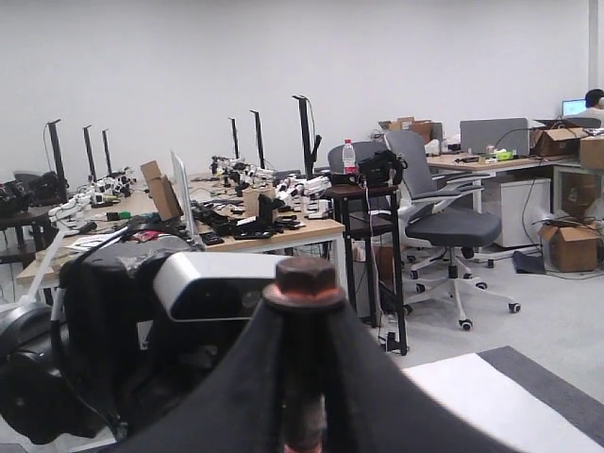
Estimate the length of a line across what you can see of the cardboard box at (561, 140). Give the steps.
Real size: about 19.5 cm
Endpoints: (561, 128), (561, 155)
Size in pixels = 155 - 128 = 27 px
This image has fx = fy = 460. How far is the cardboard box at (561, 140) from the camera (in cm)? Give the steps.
Depth = focal length * real size / size in pixels = 460 * 19.5 / 27 = 332.2 cm
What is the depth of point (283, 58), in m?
4.501
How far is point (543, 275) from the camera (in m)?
3.068
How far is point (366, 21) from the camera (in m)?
4.554
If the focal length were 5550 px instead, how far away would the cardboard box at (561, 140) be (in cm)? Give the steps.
Depth = focal length * real size / size in pixels = 5550 * 19.5 / 27 = 4008.3 cm
